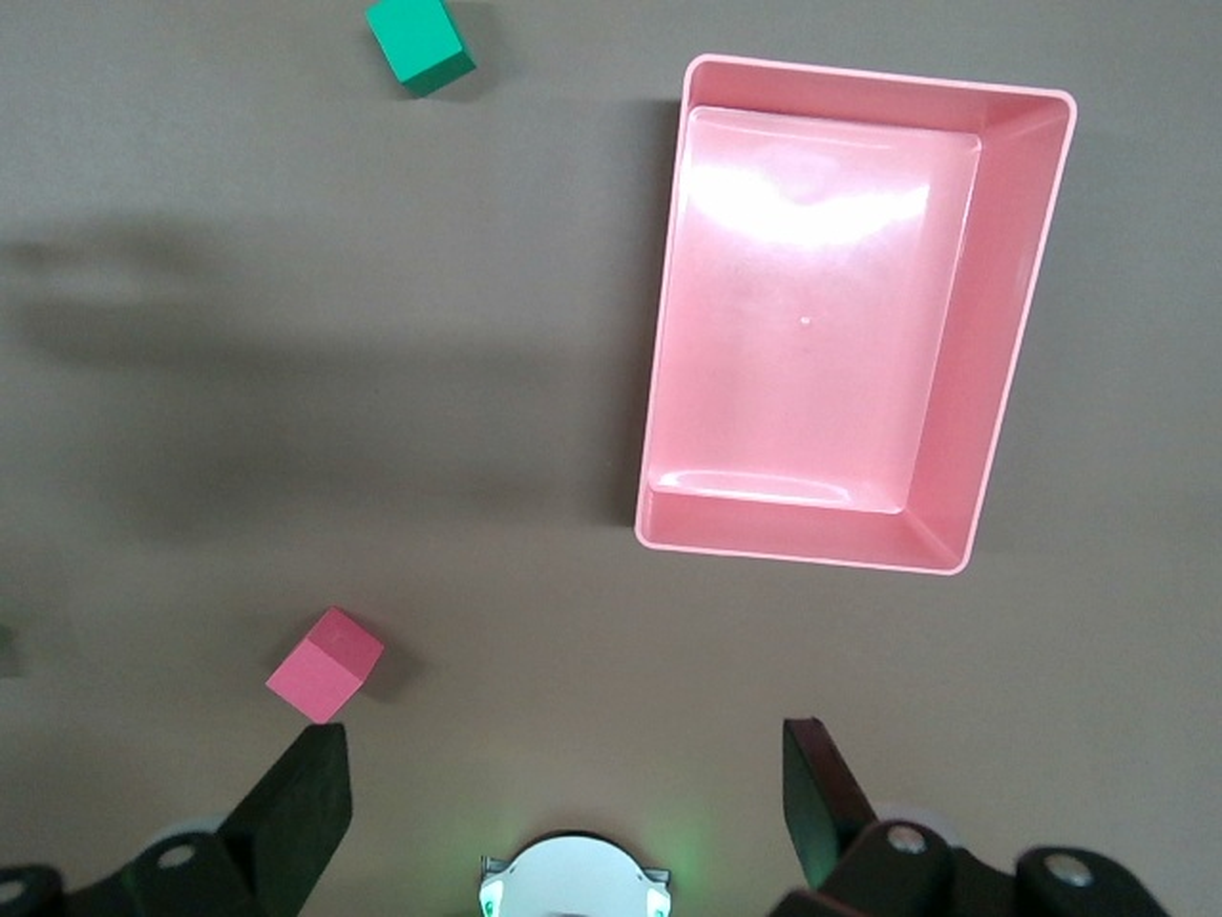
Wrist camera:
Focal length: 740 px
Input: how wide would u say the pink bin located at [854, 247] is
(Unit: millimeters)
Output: 255
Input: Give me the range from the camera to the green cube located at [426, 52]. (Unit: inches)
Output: 19.2
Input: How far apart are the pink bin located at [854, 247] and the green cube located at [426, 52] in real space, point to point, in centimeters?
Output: 33.6
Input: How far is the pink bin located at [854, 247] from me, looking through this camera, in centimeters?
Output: 56.5
